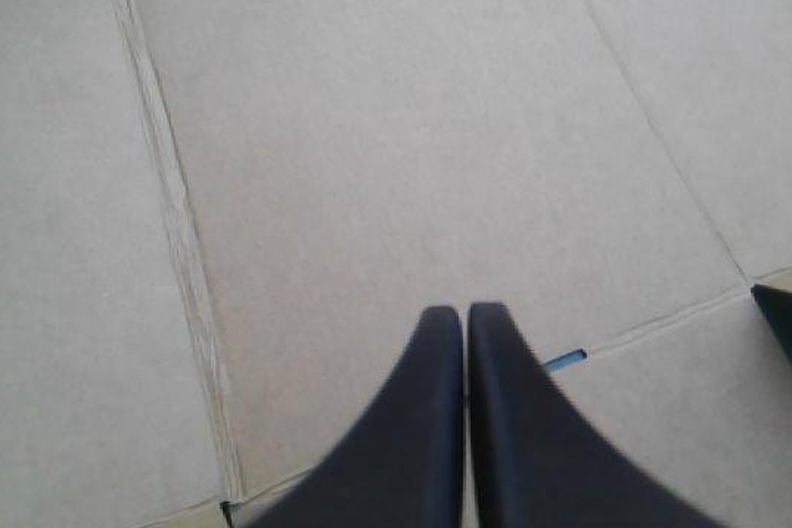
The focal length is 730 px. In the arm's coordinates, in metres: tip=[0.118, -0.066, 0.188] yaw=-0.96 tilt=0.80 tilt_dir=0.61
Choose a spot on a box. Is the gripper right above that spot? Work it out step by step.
Box: at (406, 71)
Going straight down, the gripper lands at: (467, 431)
Offset right in the image ~ -0.020 m
Offset up in the image ~ 0.139 m
Image right, in the arm's axes = (cos(yaw), sin(yaw)) = (cos(-0.96), sin(-0.96)) = (0.574, -0.819)
Image up, in the arm's axes = (-sin(yaw), cos(yaw)) = (0.819, 0.574)
Move = offset right * image right + offset up * image up = -0.020 * (0.574, -0.819) + 0.139 * (0.819, 0.574) = (0.102, 0.096) m
Target = tip + move = (0.118, -0.066) + (0.102, 0.096) = (0.220, 0.030) m
Length of the move = sqrt(0.102**2 + 0.096**2) = 0.140 m
Lined up (within 0.02 m)? 0.140 >= 0.02, so no
